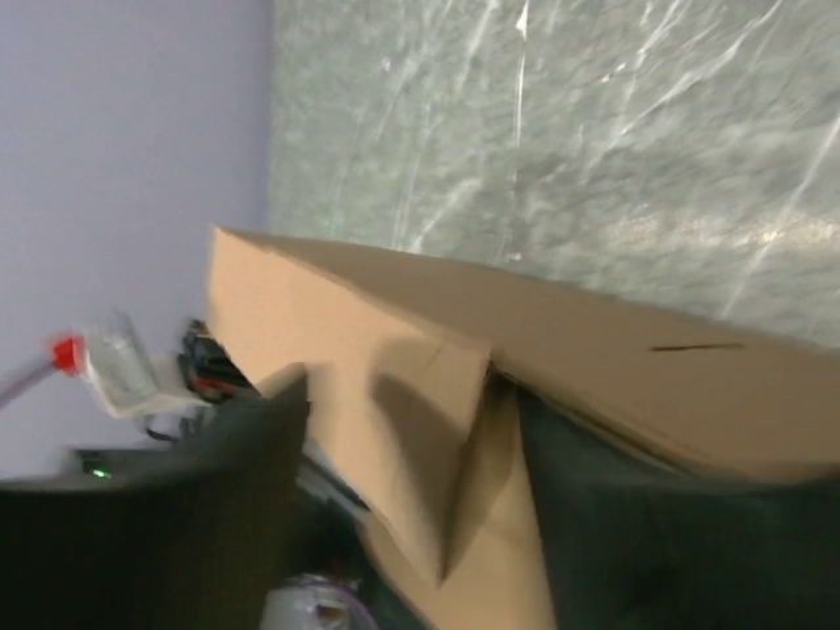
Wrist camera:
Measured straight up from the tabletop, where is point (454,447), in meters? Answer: 0.179m.
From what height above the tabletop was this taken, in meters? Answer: 0.262m.
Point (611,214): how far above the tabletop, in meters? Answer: 0.000m.
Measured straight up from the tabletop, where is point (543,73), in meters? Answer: 0.000m.
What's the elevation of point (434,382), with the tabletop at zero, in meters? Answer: 0.178m.
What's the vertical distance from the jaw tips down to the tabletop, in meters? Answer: 0.177m.
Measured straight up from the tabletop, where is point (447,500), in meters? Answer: 0.180m.
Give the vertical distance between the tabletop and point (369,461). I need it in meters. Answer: 0.180m.
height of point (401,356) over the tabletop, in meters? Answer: 0.178m.
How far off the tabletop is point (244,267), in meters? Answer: 0.181m.
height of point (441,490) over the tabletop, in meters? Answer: 0.180m.
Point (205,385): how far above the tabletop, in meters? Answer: 0.185m.
